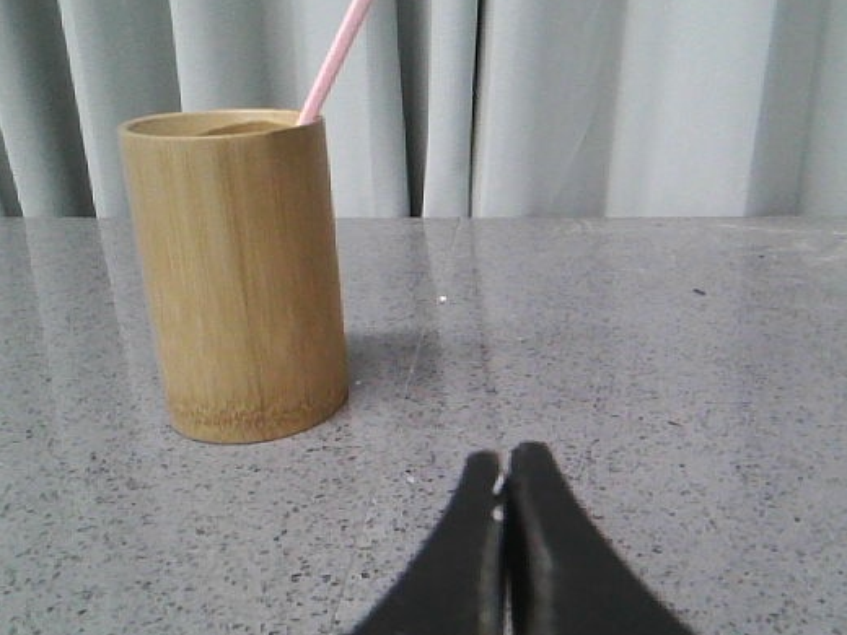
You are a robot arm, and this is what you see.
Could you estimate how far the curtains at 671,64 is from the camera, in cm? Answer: 67.1
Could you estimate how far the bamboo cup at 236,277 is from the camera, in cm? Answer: 31.3
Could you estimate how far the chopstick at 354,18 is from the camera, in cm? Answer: 32.7
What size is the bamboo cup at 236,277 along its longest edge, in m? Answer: 0.149
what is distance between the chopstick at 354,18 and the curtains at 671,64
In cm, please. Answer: 40.6
